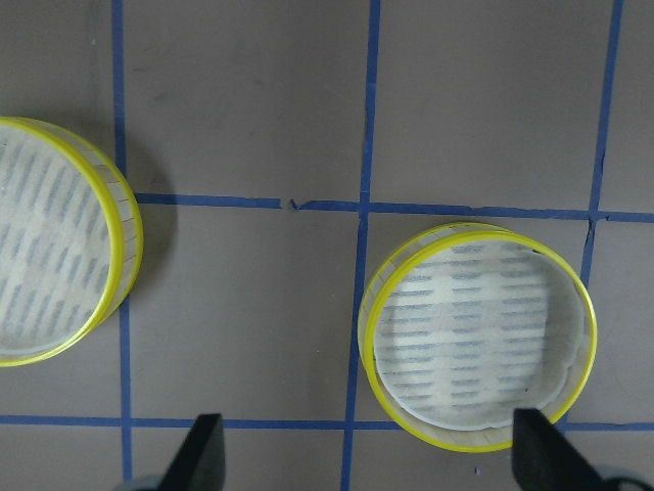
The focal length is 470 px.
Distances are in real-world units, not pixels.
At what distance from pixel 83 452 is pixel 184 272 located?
0.764 ft

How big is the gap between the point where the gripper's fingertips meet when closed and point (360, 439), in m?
0.397

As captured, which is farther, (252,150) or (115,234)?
(252,150)

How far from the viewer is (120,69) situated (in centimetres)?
44.4

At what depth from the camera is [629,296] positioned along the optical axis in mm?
507

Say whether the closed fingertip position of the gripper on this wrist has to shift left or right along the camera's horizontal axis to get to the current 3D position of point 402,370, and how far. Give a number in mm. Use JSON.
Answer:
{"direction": "right", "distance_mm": 59}

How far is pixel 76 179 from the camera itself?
433mm

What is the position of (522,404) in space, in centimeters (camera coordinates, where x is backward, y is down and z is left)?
(-49.2, 16.9, -19.8)

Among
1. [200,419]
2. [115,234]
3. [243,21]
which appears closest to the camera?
[200,419]

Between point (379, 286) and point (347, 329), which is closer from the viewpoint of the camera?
point (379, 286)

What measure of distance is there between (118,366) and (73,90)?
279 millimetres

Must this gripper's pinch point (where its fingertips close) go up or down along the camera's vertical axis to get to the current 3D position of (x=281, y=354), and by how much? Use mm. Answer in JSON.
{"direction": "down", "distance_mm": 59}

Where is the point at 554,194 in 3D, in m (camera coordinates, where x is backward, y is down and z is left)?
(-0.484, -0.049, -0.227)

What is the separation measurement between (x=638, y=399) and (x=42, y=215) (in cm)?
65.4

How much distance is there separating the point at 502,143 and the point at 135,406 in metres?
0.470

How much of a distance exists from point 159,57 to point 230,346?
0.293 meters

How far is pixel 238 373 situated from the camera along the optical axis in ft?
1.650

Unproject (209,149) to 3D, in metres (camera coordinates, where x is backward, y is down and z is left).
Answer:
(-0.461, -0.090, 0.120)

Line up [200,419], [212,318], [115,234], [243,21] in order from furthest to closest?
[212,318] > [243,21] > [115,234] > [200,419]

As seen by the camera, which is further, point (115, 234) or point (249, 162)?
point (249, 162)

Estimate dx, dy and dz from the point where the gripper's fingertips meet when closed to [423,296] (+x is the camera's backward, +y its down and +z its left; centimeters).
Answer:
(-31.0, -0.7, -7.9)

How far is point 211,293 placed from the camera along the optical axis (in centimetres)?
48.6

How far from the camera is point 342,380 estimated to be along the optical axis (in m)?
0.511

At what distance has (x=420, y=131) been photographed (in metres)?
0.468

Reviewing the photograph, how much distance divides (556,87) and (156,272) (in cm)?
44.0

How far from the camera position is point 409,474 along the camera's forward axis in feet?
1.751

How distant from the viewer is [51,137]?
397 mm
